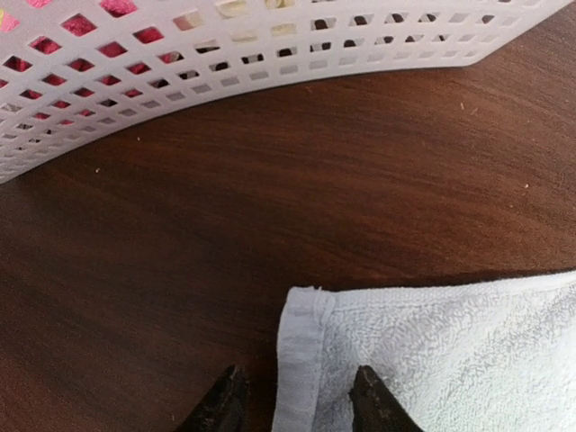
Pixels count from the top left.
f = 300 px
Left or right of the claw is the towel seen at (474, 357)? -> right
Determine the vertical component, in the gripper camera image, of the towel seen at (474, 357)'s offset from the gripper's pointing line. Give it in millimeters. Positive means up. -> +3
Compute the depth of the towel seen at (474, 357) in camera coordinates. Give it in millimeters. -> 93
